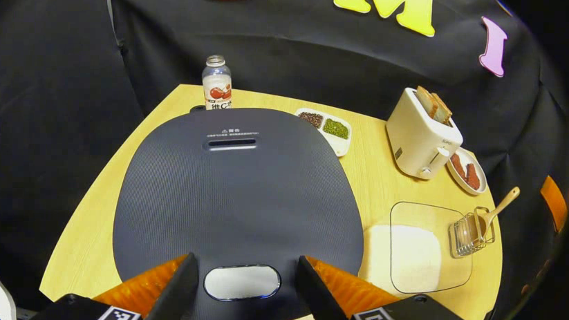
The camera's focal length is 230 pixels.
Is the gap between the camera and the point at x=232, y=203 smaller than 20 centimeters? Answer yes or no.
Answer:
yes
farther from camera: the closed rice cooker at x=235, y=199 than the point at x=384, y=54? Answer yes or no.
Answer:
no
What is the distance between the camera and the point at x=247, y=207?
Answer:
16 centimeters
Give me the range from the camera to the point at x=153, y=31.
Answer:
52 centimeters
